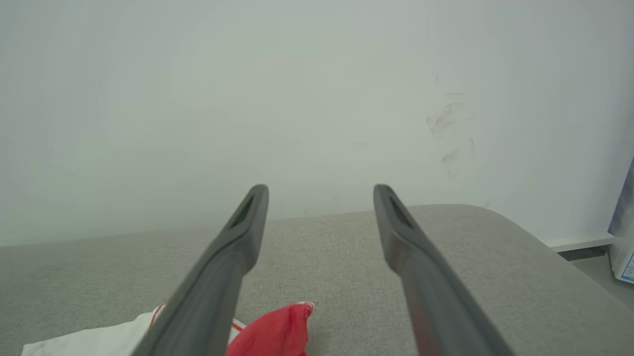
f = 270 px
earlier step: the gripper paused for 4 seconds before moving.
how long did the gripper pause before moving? 4 seconds
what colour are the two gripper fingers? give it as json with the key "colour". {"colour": "grey"}
Calculate the distance from pixel [271, 91] to pixel [500, 61]. I need it in cm. Roughly is fine. Use a full sentence. As the crow flies, pixel [271, 91] to pixel [500, 61] is 48 cm.
Checking: how far is the pale wall at pixel [242, 92] from my camera right now? I need it in cm. Roughly is fine. Use a full sentence. The camera sees the pale wall at pixel [242, 92] at a depth of 54 cm.
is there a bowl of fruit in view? no, there's no bowl of fruit in view.
Could you estimate how far pixel [271, 91] is from the camera? I need it in cm. Roughly is fine. Use a full sentence. Pixel [271, 91] sits 55 cm from the camera.
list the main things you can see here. gripper fingers, red and white cloth, grey surface, pale wall
Which is at a greater distance from the camera, pixel [414, 235] or pixel [32, 19]? Use a full sentence. Of the pair pixel [414, 235] and pixel [32, 19], the one farther out is pixel [32, 19].
